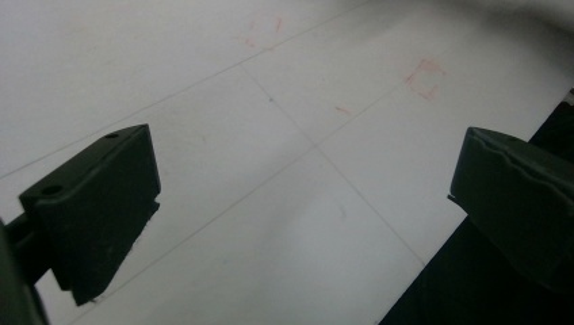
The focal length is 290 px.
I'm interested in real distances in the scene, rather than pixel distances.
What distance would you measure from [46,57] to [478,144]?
26.5cm

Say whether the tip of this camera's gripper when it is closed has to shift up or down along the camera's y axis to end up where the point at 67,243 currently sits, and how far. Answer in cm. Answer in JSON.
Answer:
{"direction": "down", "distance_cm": 2.0}

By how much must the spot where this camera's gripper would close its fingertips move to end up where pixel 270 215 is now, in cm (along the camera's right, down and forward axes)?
(-1.5, 3.8, 7.8)

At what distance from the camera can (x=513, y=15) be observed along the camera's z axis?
34.2 cm

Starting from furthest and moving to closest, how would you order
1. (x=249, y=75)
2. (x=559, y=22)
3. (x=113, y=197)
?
(x=559, y=22) → (x=249, y=75) → (x=113, y=197)

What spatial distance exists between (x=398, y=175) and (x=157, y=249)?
16.9 centimetres

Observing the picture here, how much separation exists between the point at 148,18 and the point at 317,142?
173mm

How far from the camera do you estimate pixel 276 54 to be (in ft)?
0.808

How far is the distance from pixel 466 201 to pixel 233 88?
0.181 m

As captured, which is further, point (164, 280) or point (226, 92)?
point (226, 92)

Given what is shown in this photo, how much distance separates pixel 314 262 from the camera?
178 millimetres

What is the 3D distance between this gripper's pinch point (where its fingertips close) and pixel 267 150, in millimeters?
100

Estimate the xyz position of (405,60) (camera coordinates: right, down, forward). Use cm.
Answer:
(11.1, -9.6, 27.4)

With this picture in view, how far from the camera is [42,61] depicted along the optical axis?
20.5cm

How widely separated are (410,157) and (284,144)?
9.9 cm

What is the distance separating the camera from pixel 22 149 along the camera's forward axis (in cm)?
17.5

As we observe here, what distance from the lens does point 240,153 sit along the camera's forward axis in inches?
7.90

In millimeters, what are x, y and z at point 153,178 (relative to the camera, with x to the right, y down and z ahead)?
(-38, 4, 84)

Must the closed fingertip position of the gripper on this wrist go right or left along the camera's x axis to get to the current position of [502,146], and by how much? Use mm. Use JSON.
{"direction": "right", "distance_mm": 48}

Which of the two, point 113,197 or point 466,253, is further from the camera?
point 466,253

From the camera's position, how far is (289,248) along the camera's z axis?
0.179 metres

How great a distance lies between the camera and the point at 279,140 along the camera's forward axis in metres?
0.211

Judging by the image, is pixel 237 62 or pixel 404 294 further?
pixel 237 62

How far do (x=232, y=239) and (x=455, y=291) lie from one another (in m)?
0.143

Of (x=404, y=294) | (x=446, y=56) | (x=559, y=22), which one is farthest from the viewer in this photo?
(x=559, y=22)

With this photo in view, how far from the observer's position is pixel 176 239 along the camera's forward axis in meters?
0.169

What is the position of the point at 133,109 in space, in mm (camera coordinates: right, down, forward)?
(-106, -37, 201)
